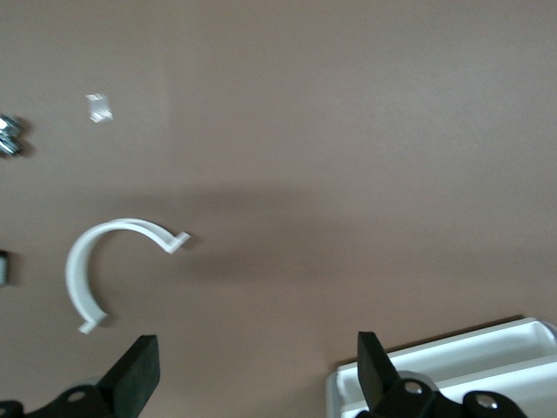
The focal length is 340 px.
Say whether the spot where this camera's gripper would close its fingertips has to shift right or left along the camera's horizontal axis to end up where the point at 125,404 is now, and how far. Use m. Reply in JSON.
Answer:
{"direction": "left", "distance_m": 0.045}

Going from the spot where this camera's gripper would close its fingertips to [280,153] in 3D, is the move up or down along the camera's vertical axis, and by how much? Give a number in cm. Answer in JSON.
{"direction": "up", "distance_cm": 13.4}

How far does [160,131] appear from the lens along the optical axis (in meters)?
0.417

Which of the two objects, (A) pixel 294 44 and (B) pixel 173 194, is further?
(B) pixel 173 194

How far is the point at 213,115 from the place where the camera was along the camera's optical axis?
40.9 centimetres

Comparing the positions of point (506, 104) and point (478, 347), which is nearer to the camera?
point (506, 104)

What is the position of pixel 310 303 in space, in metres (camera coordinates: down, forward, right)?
(0.119, 0.441, 0.038)

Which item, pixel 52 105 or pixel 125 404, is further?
pixel 52 105

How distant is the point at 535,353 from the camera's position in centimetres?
39.8

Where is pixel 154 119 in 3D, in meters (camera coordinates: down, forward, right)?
(-0.115, 0.415, -0.157)

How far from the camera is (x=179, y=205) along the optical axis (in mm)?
432

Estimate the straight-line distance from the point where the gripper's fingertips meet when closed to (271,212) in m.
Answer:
0.267

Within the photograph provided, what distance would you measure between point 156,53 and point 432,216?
1.270 feet

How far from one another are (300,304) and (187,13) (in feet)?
1.250

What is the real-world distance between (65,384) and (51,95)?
41.0 cm

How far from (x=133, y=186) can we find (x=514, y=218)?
47.3cm

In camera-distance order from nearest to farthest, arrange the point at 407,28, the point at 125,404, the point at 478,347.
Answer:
1. the point at 125,404
2. the point at 407,28
3. the point at 478,347

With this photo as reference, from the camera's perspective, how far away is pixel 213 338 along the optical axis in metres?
0.462

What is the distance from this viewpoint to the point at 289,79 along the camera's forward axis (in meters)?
0.394

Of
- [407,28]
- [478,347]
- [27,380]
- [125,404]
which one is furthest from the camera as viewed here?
[27,380]

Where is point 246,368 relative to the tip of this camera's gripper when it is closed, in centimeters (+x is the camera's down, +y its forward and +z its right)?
(15.4, 30.2, -3.8)

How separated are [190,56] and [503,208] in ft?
1.363

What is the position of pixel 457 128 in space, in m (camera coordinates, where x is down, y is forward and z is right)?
(-0.098, 0.388, 0.204)

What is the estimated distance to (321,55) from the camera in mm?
387

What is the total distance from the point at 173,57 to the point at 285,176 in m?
0.195

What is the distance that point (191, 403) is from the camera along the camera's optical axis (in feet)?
1.587

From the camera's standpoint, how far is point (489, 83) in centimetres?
37.7
